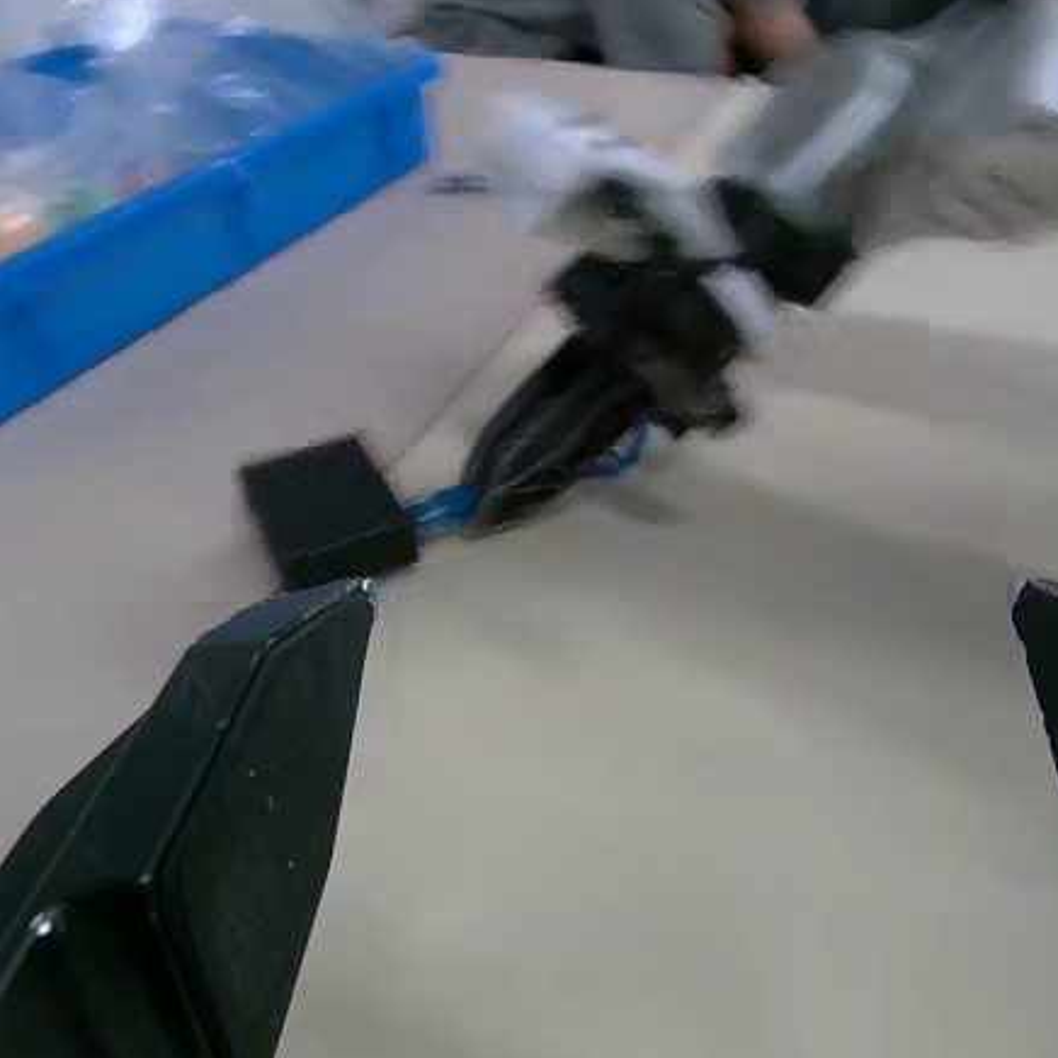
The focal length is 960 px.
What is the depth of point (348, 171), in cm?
50.3
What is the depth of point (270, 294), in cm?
47.3
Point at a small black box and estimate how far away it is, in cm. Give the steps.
Position in the image: (331, 515)
Opposite edges: (262, 536), (394, 495)
Span in the image = √((394 − 262)² + (536 − 495)²) = 138 px
Actual span ≈ 4.4 cm
Distance from the camera = focal length × actual span / span in the image = 960 × 4.4 / 138 = 30.6 cm
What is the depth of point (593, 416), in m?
0.308
